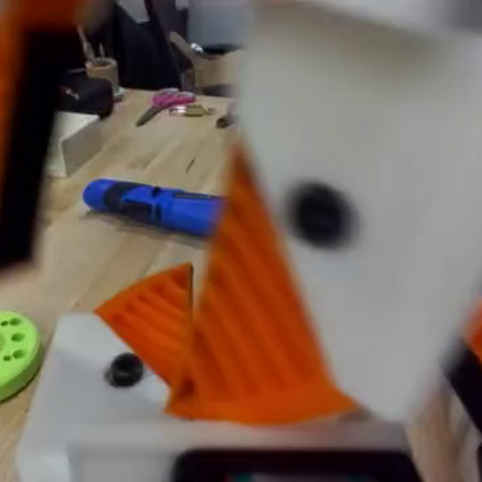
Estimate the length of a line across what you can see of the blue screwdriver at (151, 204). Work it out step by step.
Real size ≈ 4.3 cm
Edge pixels: (148, 224), (154, 186)
Size in the image = √((154 − 148)² + (224 − 186)²) = 38 px
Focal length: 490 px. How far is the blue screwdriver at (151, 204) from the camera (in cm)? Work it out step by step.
Distance from the camera = focal length × real size / size in the image = 490 × 4.3 / 38 = 55.4 cm
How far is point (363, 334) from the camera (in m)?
0.09
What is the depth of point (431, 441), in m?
0.32
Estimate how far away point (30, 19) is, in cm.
9.3
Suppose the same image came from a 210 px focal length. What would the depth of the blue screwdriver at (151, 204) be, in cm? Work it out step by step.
Distance from the camera = focal length × real size / size in the image = 210 × 4.3 / 38 = 23.8 cm
